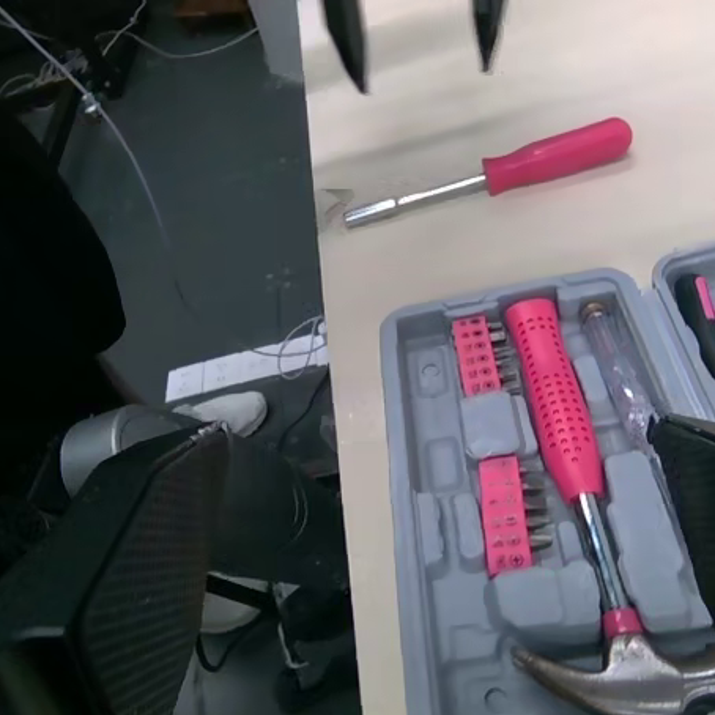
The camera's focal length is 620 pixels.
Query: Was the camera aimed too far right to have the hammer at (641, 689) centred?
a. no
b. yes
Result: a
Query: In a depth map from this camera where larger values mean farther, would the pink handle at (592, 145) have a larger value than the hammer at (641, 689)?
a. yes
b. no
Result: a
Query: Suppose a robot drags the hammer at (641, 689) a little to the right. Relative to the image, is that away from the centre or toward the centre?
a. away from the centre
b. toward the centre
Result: a
